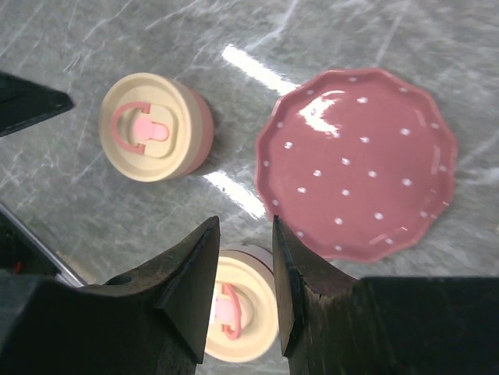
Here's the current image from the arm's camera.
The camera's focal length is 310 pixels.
How far forward along the gripper's pointing direction does the pink white-dotted plate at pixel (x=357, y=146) sit relative to the gripper's fingertips? about 15.4 cm
Camera view: the pink white-dotted plate left or right of the gripper? right
